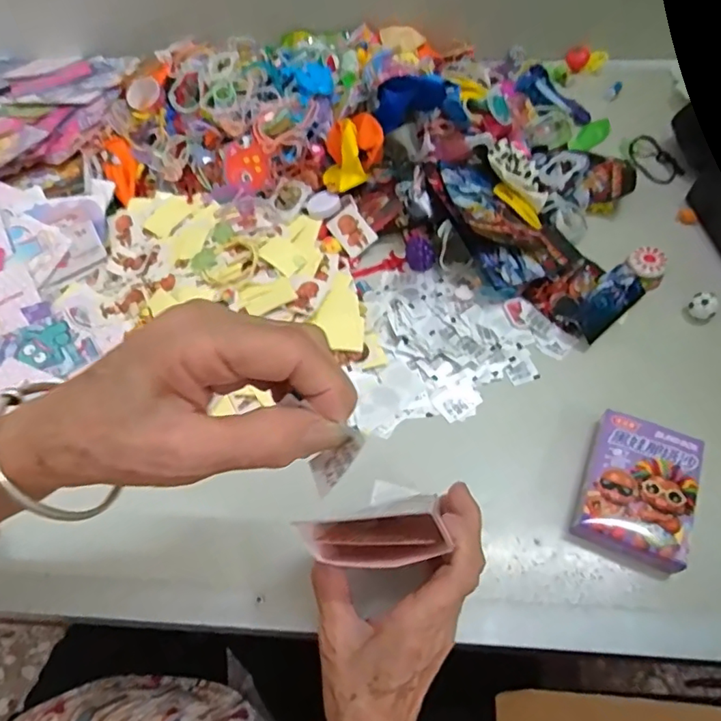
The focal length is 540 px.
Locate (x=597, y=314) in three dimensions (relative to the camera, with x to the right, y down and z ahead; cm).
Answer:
(19.0, -3.7, 43.0)

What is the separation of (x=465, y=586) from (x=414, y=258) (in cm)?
27.8

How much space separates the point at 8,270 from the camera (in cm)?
48.2

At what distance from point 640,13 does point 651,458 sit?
56.9cm

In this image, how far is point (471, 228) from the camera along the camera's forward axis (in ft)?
1.454

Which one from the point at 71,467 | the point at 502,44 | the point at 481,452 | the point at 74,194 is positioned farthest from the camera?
the point at 502,44

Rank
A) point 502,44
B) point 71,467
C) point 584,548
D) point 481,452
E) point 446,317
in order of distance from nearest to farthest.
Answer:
point 71,467 → point 584,548 → point 481,452 → point 446,317 → point 502,44

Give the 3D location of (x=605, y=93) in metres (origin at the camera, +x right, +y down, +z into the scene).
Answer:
(0.274, -0.299, 0.598)

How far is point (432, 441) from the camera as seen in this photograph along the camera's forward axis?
0.404 m

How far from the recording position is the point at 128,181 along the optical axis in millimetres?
522

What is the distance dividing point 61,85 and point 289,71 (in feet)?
0.852

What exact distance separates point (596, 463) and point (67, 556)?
37.2cm

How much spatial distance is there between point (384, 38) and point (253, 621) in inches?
23.71

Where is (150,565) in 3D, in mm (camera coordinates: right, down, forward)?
(-144, 141, 368)

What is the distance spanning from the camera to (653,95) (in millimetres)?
584

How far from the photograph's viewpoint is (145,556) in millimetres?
372

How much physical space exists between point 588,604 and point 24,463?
0.329 metres

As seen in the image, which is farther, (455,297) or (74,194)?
(74,194)

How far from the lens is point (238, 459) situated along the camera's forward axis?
0.618 ft

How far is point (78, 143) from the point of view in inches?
20.98

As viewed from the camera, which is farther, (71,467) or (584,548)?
(584,548)

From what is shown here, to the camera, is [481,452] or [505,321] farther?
[505,321]

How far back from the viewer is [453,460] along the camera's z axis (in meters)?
0.397
